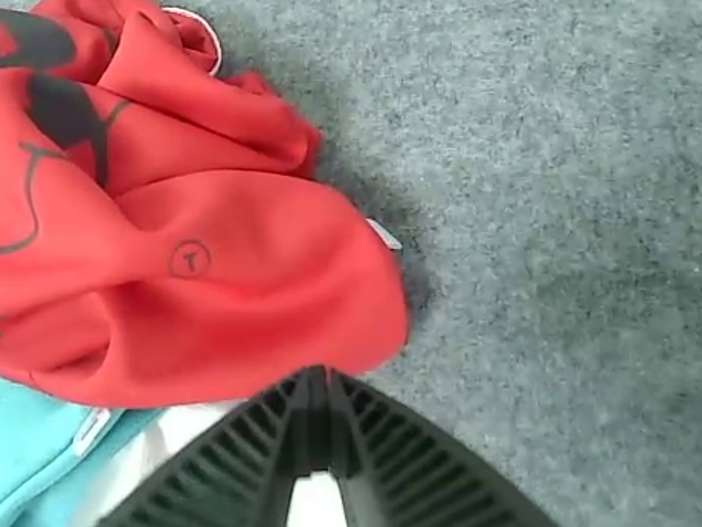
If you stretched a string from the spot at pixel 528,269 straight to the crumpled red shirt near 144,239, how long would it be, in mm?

about 134 mm

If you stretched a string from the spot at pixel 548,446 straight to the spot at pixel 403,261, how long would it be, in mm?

about 81 mm

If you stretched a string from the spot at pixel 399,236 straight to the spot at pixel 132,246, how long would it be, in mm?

about 110 mm

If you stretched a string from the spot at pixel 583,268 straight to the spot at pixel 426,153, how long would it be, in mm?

about 72 mm

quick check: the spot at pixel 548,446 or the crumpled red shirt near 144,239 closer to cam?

the crumpled red shirt near 144,239

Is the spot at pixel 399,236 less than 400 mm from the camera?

yes

